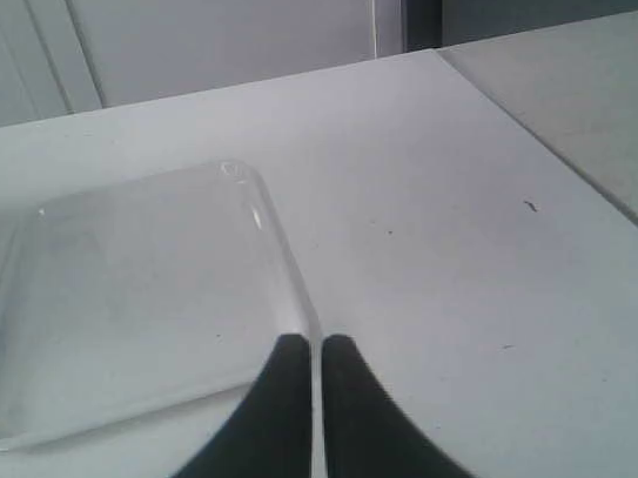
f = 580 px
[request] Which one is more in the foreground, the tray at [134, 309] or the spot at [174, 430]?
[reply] the spot at [174, 430]
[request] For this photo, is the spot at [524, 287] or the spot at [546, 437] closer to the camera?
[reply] the spot at [546, 437]
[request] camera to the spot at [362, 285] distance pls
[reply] roughly 37 cm
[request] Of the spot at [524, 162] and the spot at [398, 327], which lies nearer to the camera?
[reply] the spot at [398, 327]
